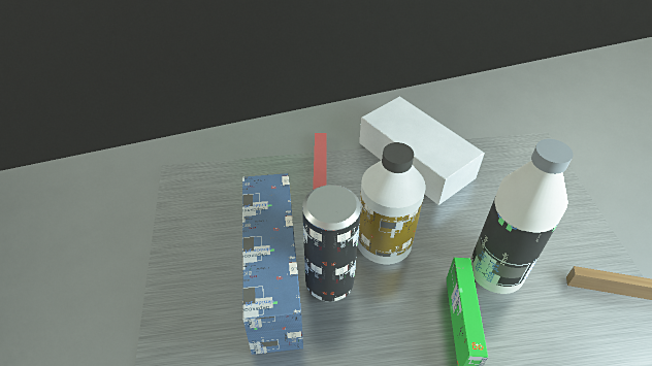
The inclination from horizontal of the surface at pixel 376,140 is 90 degrees.
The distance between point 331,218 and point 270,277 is 3.4 inches.
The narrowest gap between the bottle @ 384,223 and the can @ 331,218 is 1.0 inches.
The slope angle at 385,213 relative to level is 90 degrees.
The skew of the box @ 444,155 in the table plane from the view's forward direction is 40 degrees.
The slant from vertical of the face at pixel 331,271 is 0 degrees.
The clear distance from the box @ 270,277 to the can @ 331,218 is 0.3 inches.
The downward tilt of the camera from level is 47 degrees.
